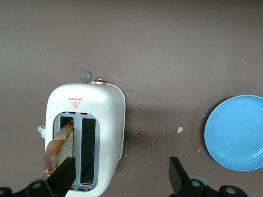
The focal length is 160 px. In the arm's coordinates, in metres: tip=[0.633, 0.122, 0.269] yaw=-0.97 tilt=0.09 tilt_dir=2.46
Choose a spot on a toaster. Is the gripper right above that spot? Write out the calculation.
Toaster: pixel (107, 111)
Where the gripper would land: (138, 111)
Gap right in the image ≈ -0.045 m
Gap up in the image ≈ 0.030 m
Image right, in the arm's axes = (cos(yaw), sin(yaw)) = (cos(-0.97), sin(-0.97)) = (0.565, -0.825)
Image up, in the arm's axes = (-sin(yaw), cos(yaw)) = (0.825, 0.565)
Move = gap right × image right + gap up × image up = -0.045 × (0.565, -0.825) + 0.030 × (0.825, 0.565) = (-0.001, 0.054) m
New position = tip + move = (0.633, 0.122) + (-0.001, 0.054) = (0.632, 0.176) m
Length of the move = √((-0.001)² + 0.054²) = 0.054 m
Lined up (within 0.02 m)? 0.054 ≥ 0.02, so no
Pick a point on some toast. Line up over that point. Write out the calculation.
Toast: pixel (58, 145)
Where the gripper would land: (138, 111)
Gap right in the image ≈ -0.112 m
Gap up in the image ≈ -0.015 m
Image right, in the arm's axes = (cos(yaw), sin(yaw)) = (cos(-0.97), sin(-0.97)) = (0.565, -0.825)
Image up, in the arm's axes = (-sin(yaw), cos(yaw)) = (0.825, 0.565)
Move = gap right × image right + gap up × image up = -0.112 × (0.565, -0.825) + (-0.015) × (0.825, 0.565) = (-0.076, 0.084) m
New position = tip + move = (0.633, 0.122) + (-0.076, 0.084) = (0.557, 0.206) m
Length of the move = √((-0.076)² + 0.084²) = 0.113 m
Already lined up (within 0.02 m)? 0.113 ≥ 0.02, so no
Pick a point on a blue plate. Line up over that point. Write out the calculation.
Blue plate: pixel (236, 131)
Where the gripper would land: (138, 111)
Gap right in the image ≈ 0.262 m
Gap up in the image ≈ -0.055 m
Image right, in the arm's axes = (cos(yaw), sin(yaw)) = (cos(-0.97), sin(-0.97)) = (0.565, -0.825)
Image up, in the arm's axes = (-sin(yaw), cos(yaw)) = (0.825, 0.565)
Move = gap right × image right + gap up × image up = 0.262 × (0.565, -0.825) + (-0.055) × (0.825, 0.565) = (0.103, -0.247) m
New position = tip + move = (0.633, 0.122) + (0.103, -0.247) = (0.736, -0.125) m
Length of the move = √(0.103² + (-0.247)²) = 0.268 m
Already lined up (within 0.02 m)? 0.268 ≥ 0.02, so no
